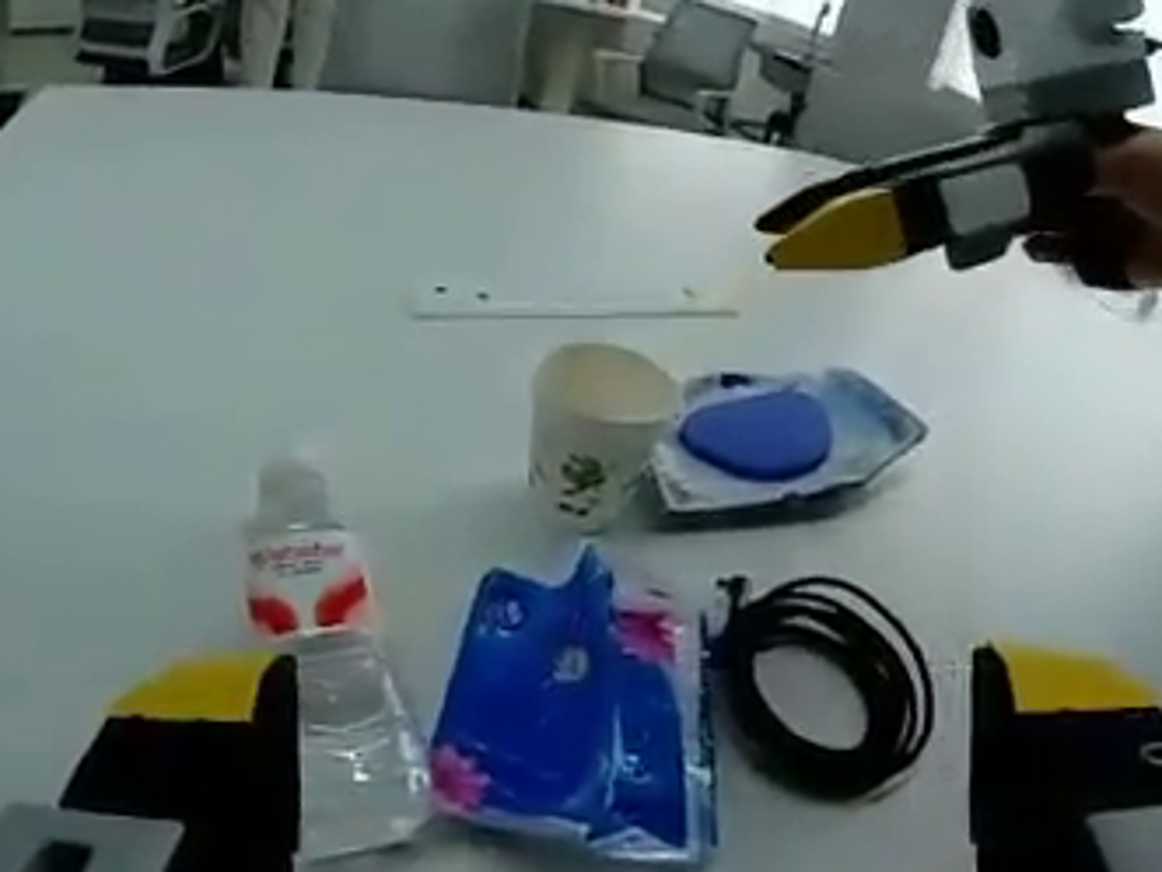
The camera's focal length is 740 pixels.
the paper cup grip opening: 6 cm
the paper cup z distance from camera: 34 cm
the paper cup length: 9 cm
the blue packet at column 568, row 737 z distance from camera: 25 cm
est. distance the paper cup at column 586, row 439 to the blue packet at column 568, row 737: 14 cm
